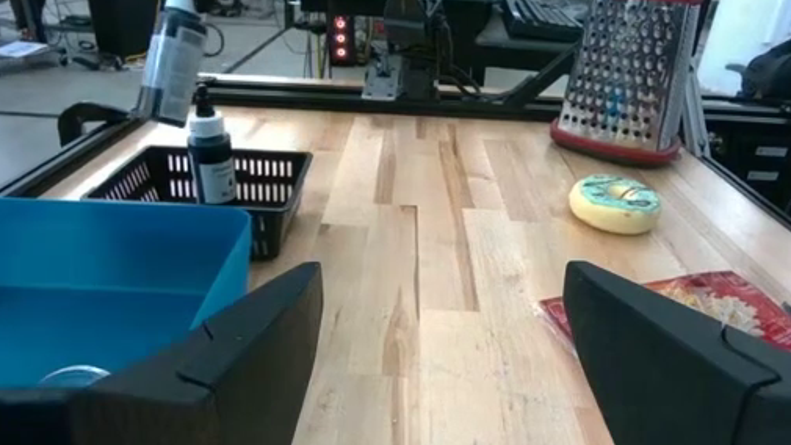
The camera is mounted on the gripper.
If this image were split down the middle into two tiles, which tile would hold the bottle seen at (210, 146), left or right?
left
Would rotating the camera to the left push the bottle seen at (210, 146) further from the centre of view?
no
